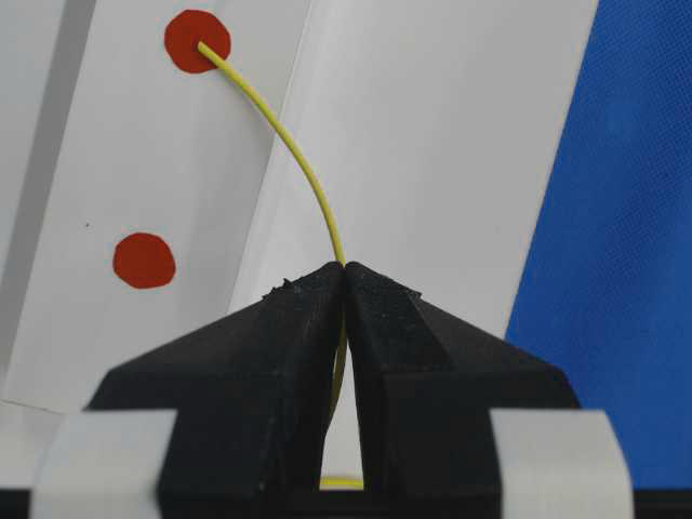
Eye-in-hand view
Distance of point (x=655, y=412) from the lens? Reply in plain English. I'd say 237 millimetres.
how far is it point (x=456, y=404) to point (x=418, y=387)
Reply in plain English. Just about 5 millimetres.
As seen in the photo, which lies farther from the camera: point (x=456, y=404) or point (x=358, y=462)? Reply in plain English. Point (x=358, y=462) is the more distant one.
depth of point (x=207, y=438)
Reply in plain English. Estimated at 66 millimetres.
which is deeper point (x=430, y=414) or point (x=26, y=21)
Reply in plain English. It would be point (x=26, y=21).
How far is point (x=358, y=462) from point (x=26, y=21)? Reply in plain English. Best guess: 168 millimetres.
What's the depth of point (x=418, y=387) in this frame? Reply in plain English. Approximately 74 millimetres.
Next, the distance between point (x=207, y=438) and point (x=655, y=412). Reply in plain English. 215 millimetres or so.
